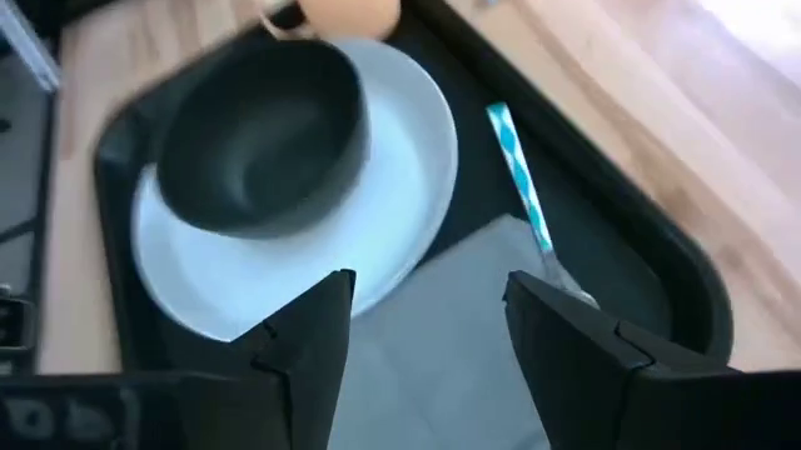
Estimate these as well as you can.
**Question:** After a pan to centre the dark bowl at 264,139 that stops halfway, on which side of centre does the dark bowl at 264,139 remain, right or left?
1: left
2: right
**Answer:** 1

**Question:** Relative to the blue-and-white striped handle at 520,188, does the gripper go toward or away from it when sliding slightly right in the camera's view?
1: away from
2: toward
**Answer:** 2

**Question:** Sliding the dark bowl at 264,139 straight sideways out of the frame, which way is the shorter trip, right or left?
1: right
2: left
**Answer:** 2

